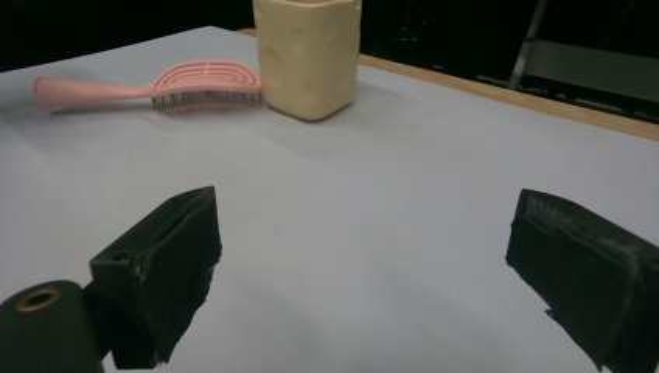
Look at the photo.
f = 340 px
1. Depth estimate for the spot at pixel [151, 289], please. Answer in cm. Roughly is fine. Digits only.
6
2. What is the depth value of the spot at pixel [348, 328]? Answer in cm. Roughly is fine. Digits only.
17
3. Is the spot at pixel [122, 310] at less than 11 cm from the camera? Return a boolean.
true
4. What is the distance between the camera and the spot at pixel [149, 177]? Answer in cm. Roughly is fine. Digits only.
27
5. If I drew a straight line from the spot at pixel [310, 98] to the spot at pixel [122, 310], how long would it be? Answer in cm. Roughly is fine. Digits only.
29
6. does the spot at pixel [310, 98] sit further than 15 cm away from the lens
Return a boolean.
true
